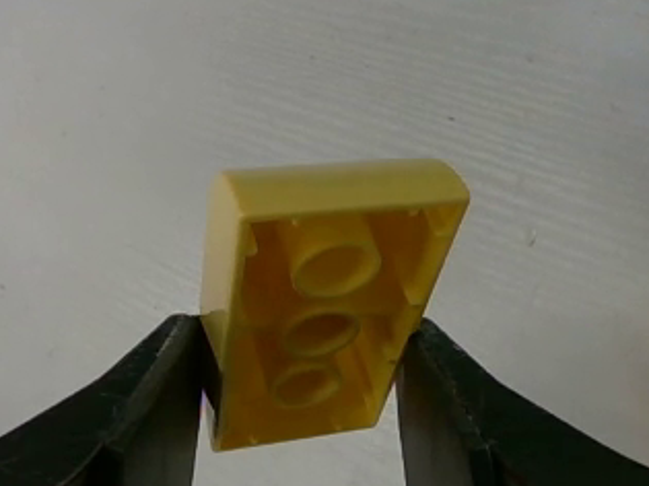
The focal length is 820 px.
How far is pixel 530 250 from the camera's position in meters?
0.23

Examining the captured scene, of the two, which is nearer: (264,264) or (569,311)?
(264,264)

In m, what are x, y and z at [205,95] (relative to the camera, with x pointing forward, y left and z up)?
(0.281, 0.042, 0.051)

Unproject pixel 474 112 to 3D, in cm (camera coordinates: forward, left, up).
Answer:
(23.9, -4.4, 3.8)

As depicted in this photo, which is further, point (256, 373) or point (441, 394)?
point (256, 373)

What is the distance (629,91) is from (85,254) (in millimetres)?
203

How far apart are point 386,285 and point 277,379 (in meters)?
0.03

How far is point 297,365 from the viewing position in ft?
0.42

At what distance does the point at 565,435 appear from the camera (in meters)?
0.09

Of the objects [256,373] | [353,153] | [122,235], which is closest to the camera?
[256,373]

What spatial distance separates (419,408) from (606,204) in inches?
5.28

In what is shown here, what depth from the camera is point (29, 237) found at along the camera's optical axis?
325 millimetres

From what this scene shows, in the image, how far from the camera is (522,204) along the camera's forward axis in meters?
0.23

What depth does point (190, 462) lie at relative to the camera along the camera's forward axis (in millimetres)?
130

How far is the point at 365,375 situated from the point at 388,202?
0.04 m

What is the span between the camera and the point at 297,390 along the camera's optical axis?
0.444 ft

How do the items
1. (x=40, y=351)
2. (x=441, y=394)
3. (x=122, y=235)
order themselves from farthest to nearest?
(x=40, y=351), (x=122, y=235), (x=441, y=394)

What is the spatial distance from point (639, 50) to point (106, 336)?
21.1cm

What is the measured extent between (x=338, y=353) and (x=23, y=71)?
24.1 centimetres

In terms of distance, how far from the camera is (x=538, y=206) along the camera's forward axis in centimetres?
23.3

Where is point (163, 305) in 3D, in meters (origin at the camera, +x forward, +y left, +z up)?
(0.297, 0.059, -0.023)

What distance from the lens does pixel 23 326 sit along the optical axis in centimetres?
33.1
